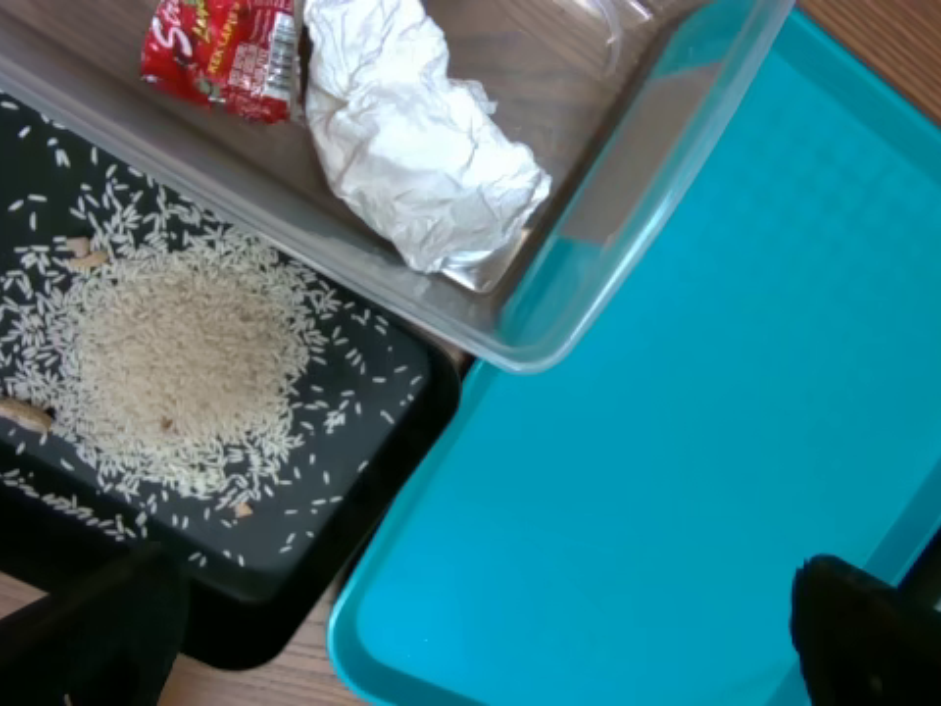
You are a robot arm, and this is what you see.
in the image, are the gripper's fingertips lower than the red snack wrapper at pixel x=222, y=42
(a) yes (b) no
(a)
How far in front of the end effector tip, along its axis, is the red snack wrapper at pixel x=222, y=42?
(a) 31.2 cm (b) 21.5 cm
(b)
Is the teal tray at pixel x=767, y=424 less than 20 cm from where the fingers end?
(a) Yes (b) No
(b)
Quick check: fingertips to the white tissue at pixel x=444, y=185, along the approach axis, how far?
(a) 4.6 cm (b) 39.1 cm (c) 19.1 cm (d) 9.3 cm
(c)
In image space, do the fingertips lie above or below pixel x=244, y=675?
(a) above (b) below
(a)
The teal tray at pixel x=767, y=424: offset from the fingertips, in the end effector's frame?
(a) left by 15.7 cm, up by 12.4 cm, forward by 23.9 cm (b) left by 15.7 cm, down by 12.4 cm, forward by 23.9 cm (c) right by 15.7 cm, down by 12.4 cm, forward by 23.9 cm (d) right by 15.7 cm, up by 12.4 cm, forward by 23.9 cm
(c)
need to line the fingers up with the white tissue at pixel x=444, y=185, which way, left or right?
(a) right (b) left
(b)
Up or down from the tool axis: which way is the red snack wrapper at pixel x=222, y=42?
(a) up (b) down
(a)
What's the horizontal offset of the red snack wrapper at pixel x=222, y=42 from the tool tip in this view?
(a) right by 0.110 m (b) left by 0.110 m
(b)
